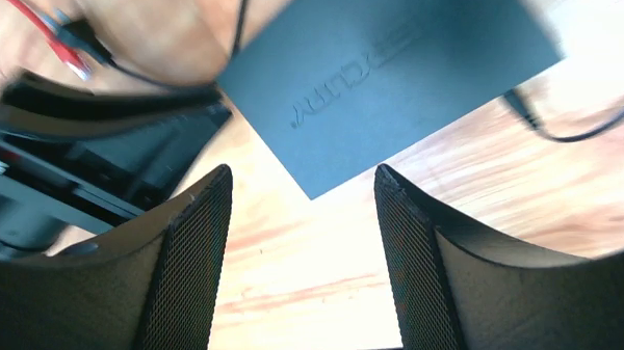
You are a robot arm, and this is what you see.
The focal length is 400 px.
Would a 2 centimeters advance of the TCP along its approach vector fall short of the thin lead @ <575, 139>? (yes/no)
Yes.

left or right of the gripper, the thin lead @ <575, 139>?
The thin lead @ <575, 139>? right.

